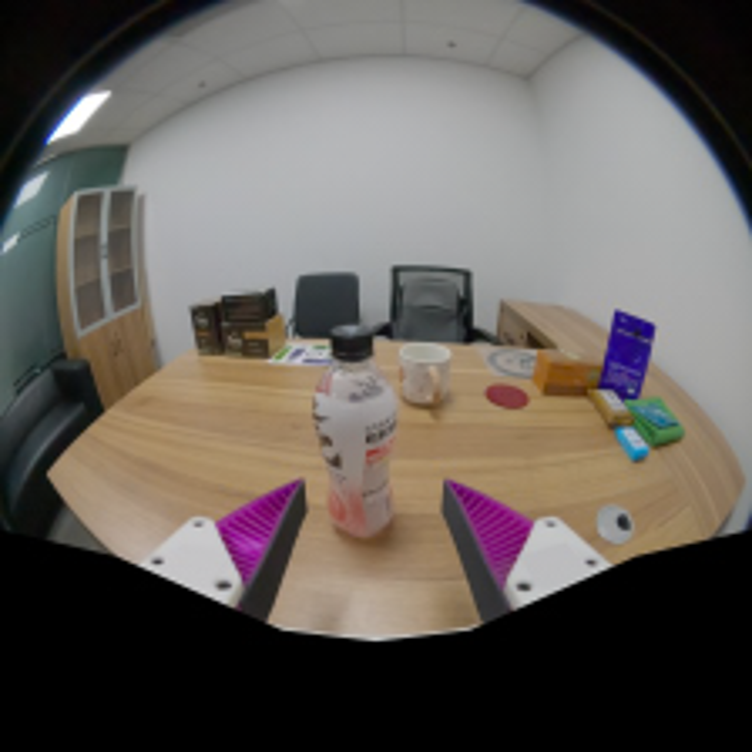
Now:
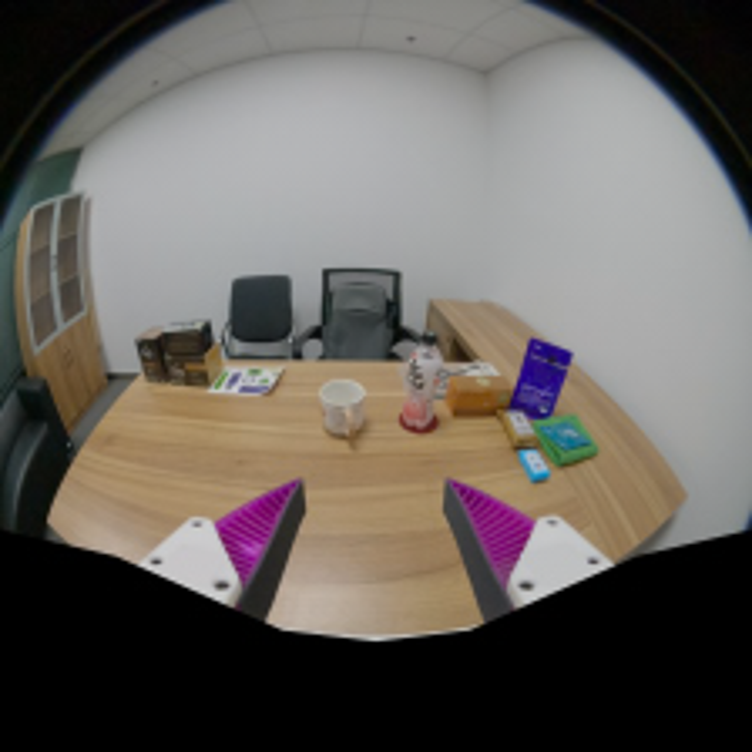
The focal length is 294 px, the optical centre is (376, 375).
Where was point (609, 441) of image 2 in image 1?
[689, 427]
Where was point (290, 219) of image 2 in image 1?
[356, 219]
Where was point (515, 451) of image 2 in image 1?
[610, 429]
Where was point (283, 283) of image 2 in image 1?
[351, 281]
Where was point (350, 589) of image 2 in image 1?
[429, 585]
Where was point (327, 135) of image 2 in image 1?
[388, 137]
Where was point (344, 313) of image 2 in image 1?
[414, 310]
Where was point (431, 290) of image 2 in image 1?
[500, 293]
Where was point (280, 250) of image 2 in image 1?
[347, 249]
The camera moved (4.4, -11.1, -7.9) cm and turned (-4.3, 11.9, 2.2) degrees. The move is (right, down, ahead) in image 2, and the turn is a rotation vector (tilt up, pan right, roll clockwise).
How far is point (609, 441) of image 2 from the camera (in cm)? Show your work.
In image 1: (689, 427)
Lens distortion: too large to triangulate
Depth: about 57.9 cm
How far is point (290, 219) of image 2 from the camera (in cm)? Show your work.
In image 1: (356, 219)
Lens distortion: too large to triangulate
Depth: about 155.8 cm
